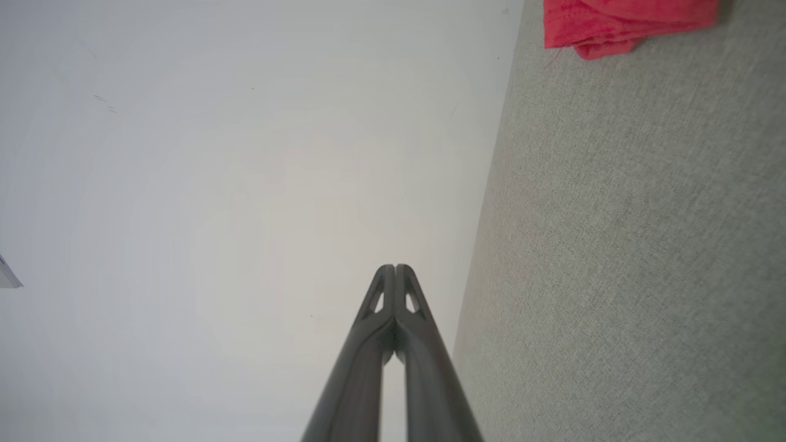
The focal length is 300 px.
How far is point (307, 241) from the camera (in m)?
0.593
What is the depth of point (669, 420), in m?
0.130
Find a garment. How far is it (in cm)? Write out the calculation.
Pixel: (602, 26)
Endpoints: (544, 29), (694, 29)
Span in pixels = 694 − 544 = 150 px
Physical span ≈ 6.9 cm
Distance = focal length × physical span ÷ span in pixels = 300 × 6.9 ÷ 150 = 13.8 cm
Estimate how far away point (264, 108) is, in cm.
50.0
